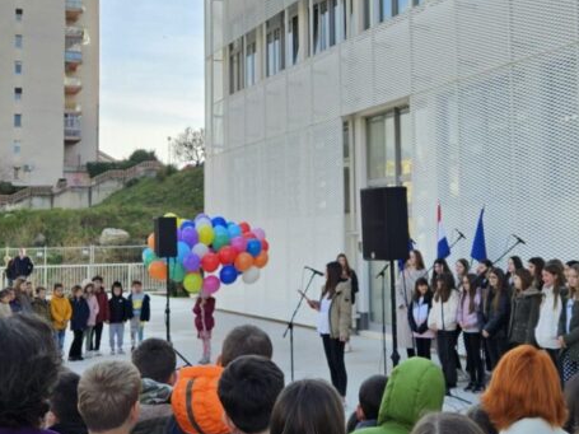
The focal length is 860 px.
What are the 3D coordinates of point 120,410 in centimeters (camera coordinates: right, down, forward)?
(-64, 73, 334)

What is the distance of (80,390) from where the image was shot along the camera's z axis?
342cm

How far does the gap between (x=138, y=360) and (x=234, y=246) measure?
12394 mm

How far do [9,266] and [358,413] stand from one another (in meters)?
21.1

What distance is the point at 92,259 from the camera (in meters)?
34.5

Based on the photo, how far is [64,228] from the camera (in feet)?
148

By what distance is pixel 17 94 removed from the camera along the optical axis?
205ft

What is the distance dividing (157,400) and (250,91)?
20.8m

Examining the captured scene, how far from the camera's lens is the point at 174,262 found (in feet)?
56.6

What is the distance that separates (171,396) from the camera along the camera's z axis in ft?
13.9

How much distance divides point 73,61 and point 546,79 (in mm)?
58048

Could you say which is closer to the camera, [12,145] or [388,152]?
[388,152]

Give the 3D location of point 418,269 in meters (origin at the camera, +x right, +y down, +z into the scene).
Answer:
(2.13, 0.85, 14.27)

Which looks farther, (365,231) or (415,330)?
(415,330)

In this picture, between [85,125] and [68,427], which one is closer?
[68,427]

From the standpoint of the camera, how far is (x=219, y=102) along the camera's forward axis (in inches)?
1080

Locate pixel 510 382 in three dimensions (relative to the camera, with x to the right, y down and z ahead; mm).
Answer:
(850, 631, 3325)

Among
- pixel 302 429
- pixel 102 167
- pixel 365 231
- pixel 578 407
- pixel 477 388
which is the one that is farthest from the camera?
pixel 102 167

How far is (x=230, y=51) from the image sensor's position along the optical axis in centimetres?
2701

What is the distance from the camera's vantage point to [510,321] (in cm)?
1107

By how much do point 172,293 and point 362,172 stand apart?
54.3 feet

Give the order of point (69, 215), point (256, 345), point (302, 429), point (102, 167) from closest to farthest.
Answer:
point (302, 429)
point (256, 345)
point (69, 215)
point (102, 167)

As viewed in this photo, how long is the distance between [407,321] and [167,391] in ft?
30.9
